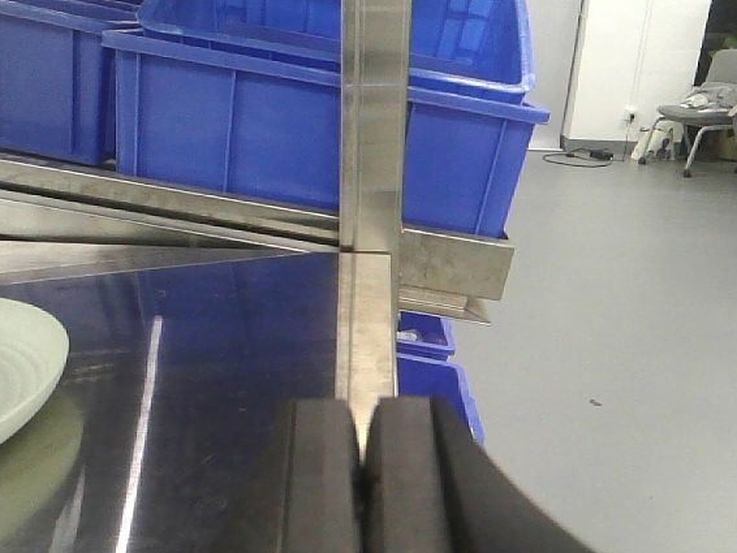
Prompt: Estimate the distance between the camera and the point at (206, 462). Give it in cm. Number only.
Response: 35.7

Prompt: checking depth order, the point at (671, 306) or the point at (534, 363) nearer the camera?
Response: point at (534, 363)

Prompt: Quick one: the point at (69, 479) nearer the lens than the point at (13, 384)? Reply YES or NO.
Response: YES

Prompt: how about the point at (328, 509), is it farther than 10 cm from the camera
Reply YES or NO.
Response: NO

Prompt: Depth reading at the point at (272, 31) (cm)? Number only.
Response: 89.6

